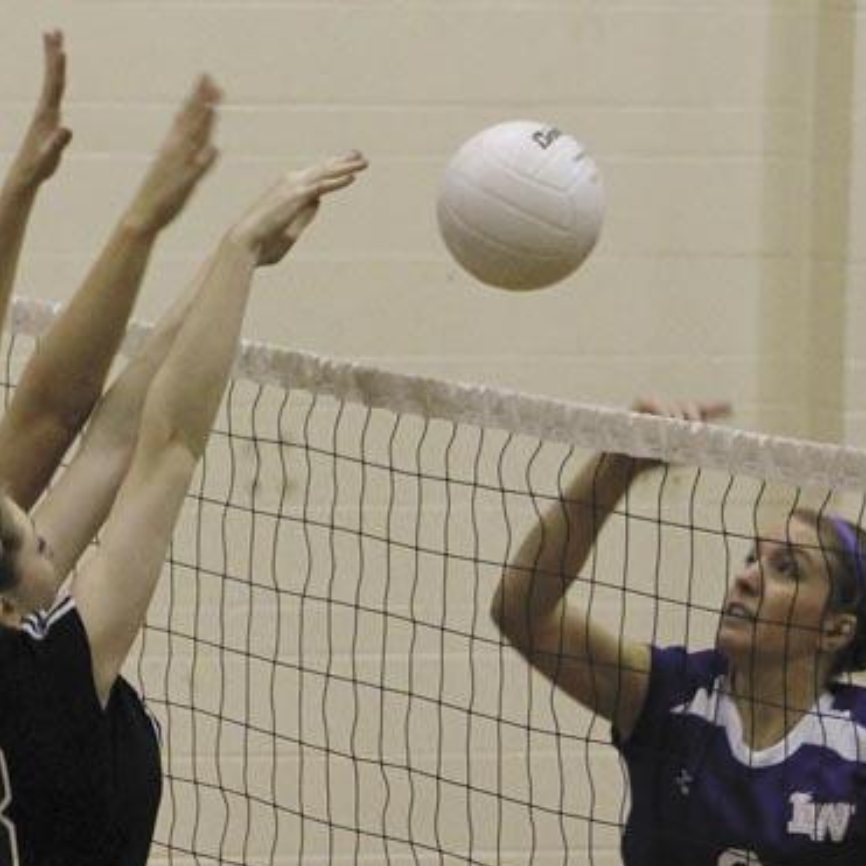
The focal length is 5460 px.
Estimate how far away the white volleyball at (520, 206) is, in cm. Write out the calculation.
Edges: (520, 119), (520, 292)
True size ≈ 25.9 cm
Size in the image = 292 − 119 = 173 px
Depth = focal length × true size / size in the image = 5460 × 25.9 / 173 = 817.4 cm
